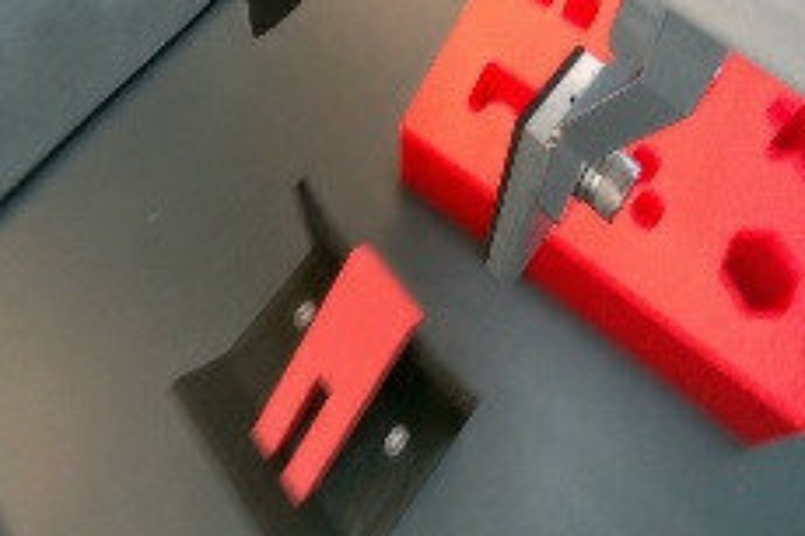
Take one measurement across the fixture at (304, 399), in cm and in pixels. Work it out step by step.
Physical size ≈ 12.3 cm
Edge pixels: (231, 348), (420, 480)
Size in the image = √((420 - 231)² + (480 - 348)²) = 231 px
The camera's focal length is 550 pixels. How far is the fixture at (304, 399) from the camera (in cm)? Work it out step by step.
Distance = focal length × physical size / size in the image = 550 × 12.3 / 231 = 29.3 cm
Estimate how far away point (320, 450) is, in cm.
27.7
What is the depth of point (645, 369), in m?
0.312
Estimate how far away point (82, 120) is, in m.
0.380
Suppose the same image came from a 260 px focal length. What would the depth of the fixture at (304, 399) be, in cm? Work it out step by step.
Distance = focal length × physical size / size in the image = 260 × 12.3 / 231 = 13.8 cm
